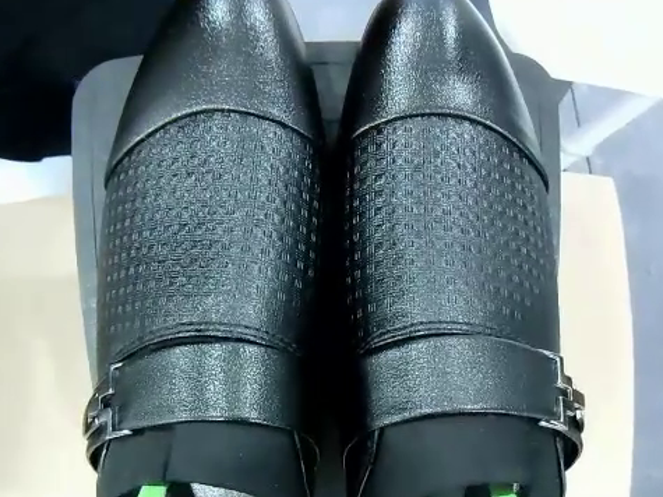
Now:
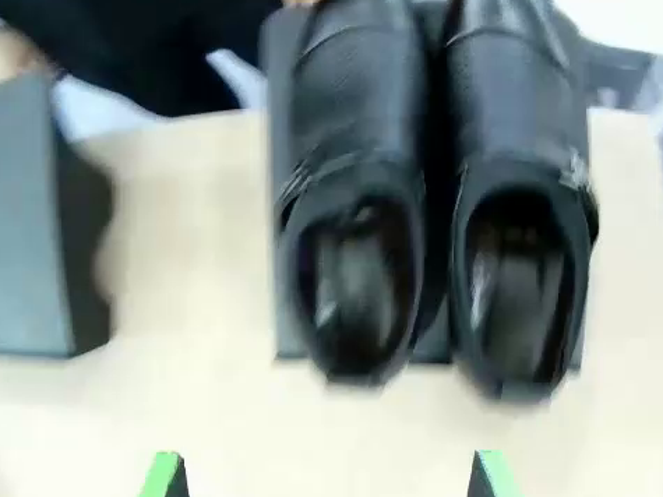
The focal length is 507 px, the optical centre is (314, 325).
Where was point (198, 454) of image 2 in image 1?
out of view
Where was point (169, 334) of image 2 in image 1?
[18, 488]
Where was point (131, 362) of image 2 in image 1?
out of view
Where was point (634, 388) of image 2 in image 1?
out of view
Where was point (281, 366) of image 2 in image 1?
out of view
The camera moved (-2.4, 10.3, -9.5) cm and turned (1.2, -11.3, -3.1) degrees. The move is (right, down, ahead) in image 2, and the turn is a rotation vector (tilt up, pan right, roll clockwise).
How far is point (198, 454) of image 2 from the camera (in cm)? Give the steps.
In image 1: out of view, so can't triangulate
Depth ≈ 41.9 cm
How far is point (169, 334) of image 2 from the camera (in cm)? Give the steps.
In image 1: (18, 488)
Lens distortion: too large to triangulate
Depth ≈ 42.8 cm
